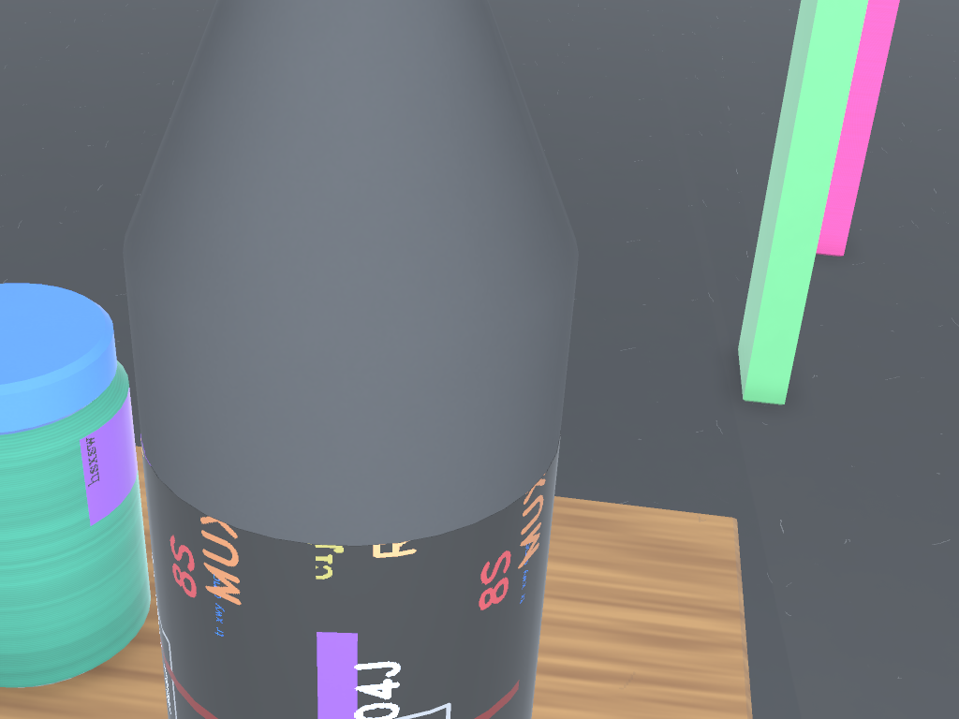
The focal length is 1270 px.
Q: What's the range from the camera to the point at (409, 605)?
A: 20.9cm
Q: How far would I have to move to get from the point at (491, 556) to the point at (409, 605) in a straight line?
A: 1.6cm
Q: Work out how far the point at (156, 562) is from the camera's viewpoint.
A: 22.9cm
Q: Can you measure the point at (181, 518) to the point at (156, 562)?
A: 2.3cm
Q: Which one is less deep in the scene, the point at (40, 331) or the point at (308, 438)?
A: The point at (308, 438)
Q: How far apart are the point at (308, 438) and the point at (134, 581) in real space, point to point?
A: 20.9cm
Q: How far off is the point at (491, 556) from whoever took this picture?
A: 21.4cm
